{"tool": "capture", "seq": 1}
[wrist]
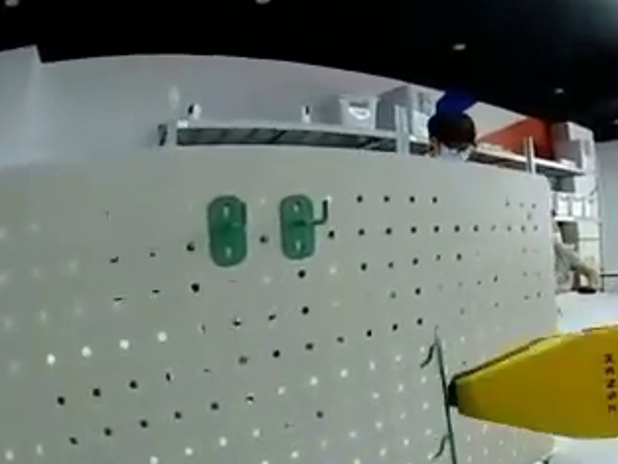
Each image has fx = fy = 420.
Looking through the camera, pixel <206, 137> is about 7.9 feet away.
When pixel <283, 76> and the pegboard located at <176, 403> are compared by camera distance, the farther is pixel <283, 76>.
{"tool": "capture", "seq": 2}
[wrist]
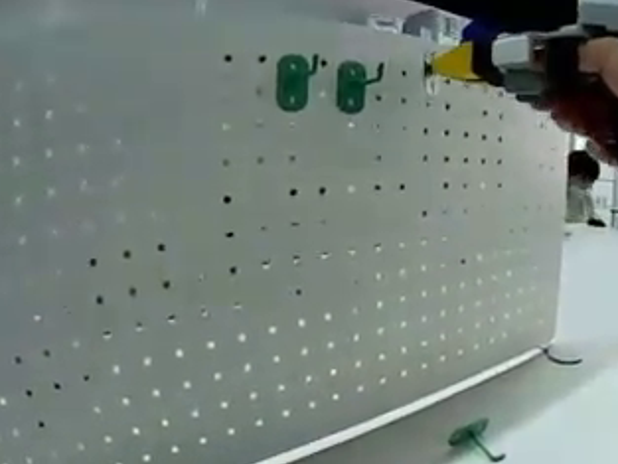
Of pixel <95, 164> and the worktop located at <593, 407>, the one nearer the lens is pixel <95, 164>.
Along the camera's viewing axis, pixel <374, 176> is 1.2 feet out.
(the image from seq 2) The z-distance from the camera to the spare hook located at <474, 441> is 1.1 feet.
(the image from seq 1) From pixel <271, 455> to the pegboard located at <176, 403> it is 0.3 feet.
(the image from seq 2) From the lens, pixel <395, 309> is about 1.2 feet away.
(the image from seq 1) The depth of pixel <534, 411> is 0.3 feet.
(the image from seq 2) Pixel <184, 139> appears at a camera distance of 0.9 feet.
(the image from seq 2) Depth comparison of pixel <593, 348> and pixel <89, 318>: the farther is pixel <593, 348>.
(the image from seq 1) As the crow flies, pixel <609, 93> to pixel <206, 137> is 13.8 feet.
